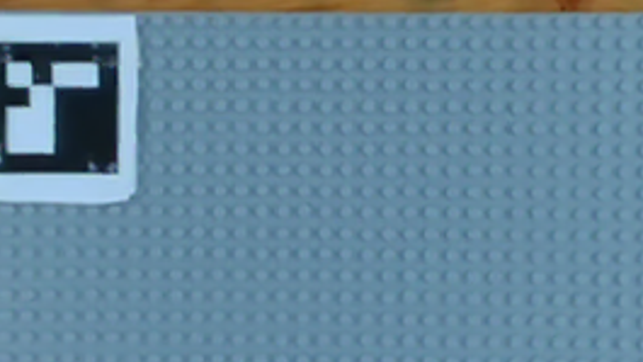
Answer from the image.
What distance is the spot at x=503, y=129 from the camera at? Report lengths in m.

The estimated depth of the spot at x=503, y=129 from the camera is 0.41 metres.

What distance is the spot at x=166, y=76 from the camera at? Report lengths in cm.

Along the camera's viewing axis, the spot at x=166, y=76 is 41 centimetres out.

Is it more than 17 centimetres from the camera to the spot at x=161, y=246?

yep

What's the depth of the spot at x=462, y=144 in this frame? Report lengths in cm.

In camera coordinates, the spot at x=462, y=144 has a depth of 41 centimetres.

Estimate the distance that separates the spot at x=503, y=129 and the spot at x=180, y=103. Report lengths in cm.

A string stretched from the spot at x=503, y=129 to the spot at x=180, y=103 would measure 12 centimetres.

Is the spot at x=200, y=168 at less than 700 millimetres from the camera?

yep

